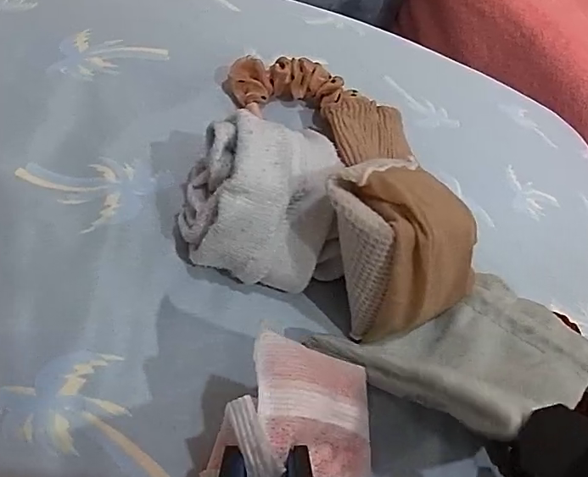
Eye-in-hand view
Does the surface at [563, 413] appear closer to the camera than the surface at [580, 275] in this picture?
Yes.
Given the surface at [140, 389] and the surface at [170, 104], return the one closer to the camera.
The surface at [140, 389].
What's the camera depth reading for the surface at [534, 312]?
181 mm.
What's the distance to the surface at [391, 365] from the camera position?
170 mm.
